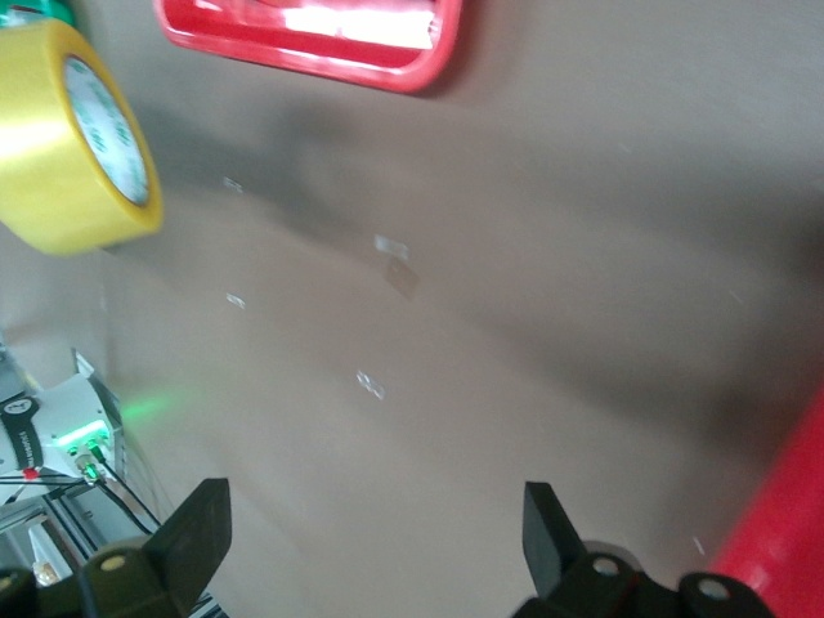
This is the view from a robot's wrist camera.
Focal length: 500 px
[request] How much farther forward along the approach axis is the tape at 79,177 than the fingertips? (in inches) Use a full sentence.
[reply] Along where the gripper points, the separation between its tips and the tape at 79,177 is 1.8 in.
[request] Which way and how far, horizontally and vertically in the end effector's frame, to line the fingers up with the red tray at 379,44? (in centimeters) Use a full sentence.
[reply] The alignment correction needed for the red tray at 379,44 in the gripper's own frame is 1.1 cm to the left and 21.5 cm up.
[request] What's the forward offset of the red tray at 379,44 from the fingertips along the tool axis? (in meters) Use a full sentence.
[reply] Only counting the approach direction, the red tray at 379,44 is forward of the fingertip plane by 0.188 m.
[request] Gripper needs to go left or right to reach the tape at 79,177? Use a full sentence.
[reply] To bring the tool in line with the tape at 79,177, nudge it left.
